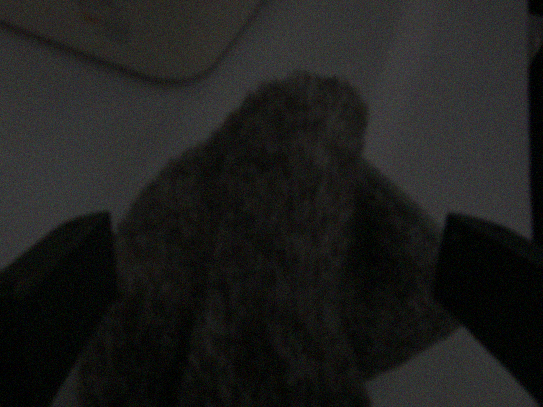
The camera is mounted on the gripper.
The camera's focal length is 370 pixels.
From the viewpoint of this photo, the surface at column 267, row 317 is 3 inches away.
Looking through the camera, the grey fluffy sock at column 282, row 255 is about 3 inches away.
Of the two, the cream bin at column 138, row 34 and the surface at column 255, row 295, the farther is the cream bin at column 138, row 34.
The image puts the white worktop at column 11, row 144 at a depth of 7 inches.
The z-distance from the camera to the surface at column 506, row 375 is 6 inches.
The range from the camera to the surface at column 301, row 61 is 9 inches.
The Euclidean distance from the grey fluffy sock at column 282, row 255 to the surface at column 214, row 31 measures 6 inches.
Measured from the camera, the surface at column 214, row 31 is 8 inches away.
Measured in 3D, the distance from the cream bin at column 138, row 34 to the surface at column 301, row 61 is 4 inches.
